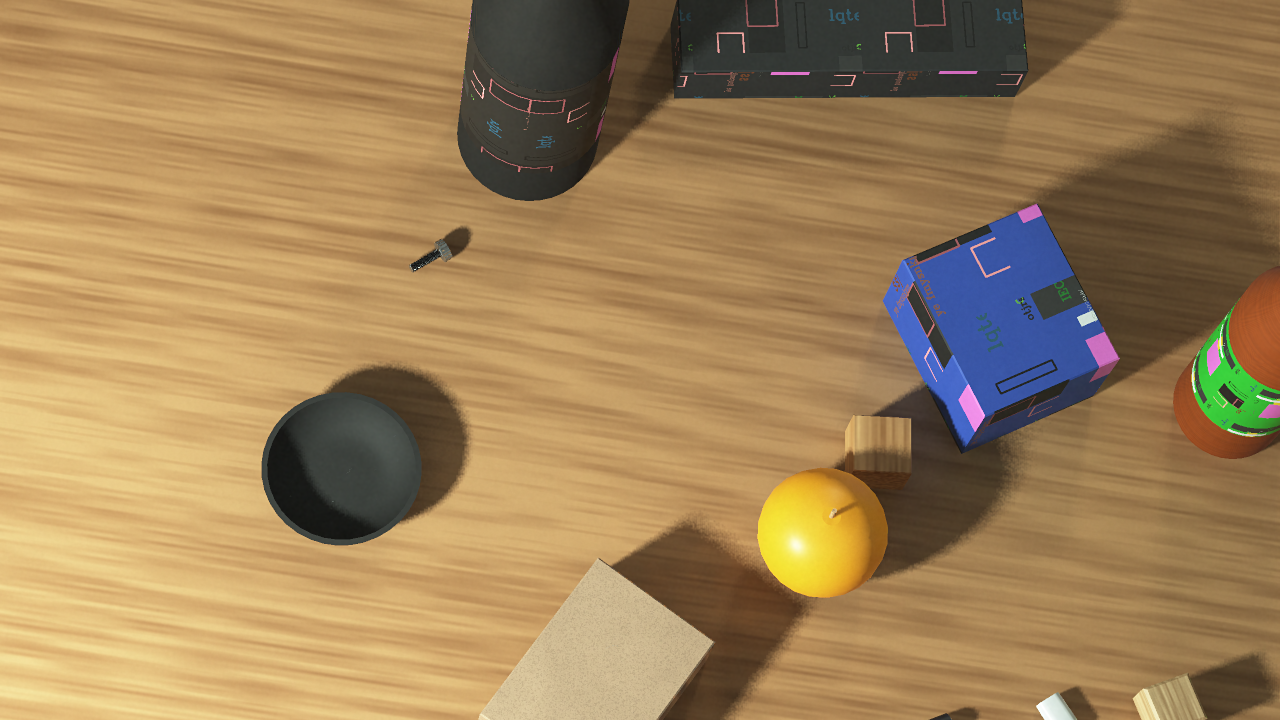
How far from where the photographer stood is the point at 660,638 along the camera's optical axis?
1717mm

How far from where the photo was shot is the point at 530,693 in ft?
5.584

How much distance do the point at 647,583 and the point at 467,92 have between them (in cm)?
26.9

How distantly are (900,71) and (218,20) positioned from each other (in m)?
0.368

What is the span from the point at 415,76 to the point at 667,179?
14.7cm

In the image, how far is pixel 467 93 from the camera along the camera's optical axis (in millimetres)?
1757

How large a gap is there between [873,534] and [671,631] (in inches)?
4.48

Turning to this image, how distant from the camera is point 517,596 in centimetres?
175.9

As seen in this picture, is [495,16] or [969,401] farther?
[969,401]

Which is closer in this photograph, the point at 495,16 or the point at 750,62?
the point at 495,16

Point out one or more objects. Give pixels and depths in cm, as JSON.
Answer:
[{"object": "bowl", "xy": [341, 468], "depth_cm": 176.8}]

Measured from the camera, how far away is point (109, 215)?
1804 millimetres

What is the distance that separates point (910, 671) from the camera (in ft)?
5.796

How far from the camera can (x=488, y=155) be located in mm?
1789

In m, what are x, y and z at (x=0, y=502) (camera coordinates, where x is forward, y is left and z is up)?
(1.749, 0.327, -0.073)

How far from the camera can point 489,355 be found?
180.0cm

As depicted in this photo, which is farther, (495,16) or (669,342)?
(669,342)

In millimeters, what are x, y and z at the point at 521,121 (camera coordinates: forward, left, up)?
(1728, 60, 120)
